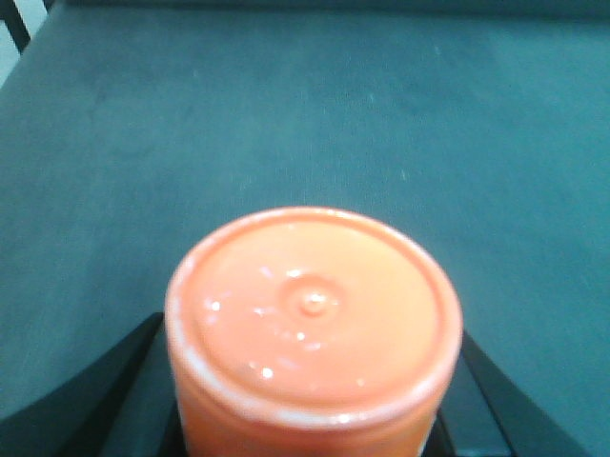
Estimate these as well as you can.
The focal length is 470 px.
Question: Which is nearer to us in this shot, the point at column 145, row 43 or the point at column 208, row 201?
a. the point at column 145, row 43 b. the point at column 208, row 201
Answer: b

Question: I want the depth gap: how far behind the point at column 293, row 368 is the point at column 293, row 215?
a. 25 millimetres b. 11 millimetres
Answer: a

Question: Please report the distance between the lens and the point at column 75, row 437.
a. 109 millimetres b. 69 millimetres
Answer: b

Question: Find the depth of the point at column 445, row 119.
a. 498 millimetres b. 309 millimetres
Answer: a

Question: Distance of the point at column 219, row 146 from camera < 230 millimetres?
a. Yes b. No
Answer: b

